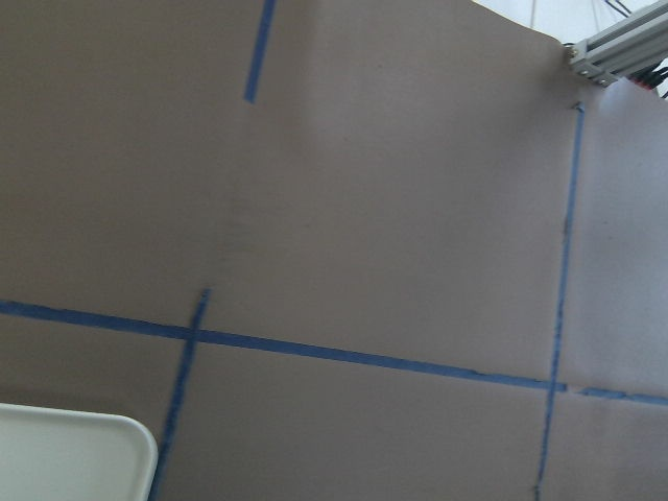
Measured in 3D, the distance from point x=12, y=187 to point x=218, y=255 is 6.1 in.
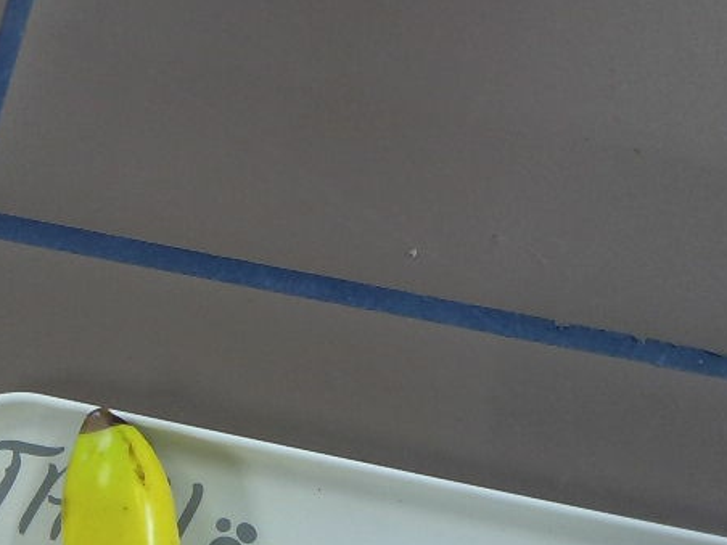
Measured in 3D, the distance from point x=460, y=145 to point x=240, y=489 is 6.3 in.
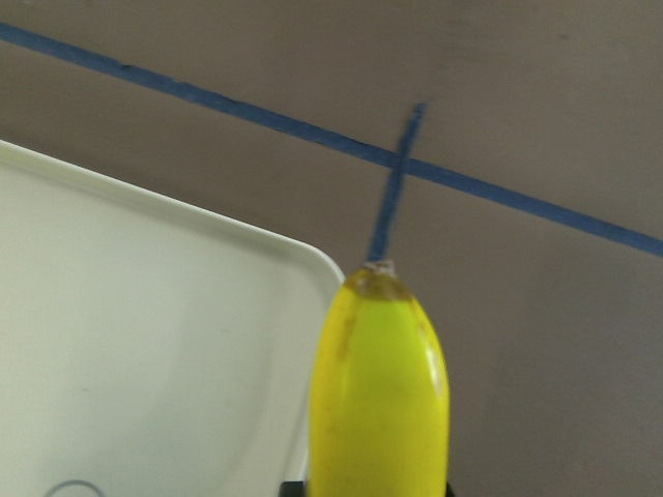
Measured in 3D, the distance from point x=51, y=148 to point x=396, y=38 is 8.2 in.
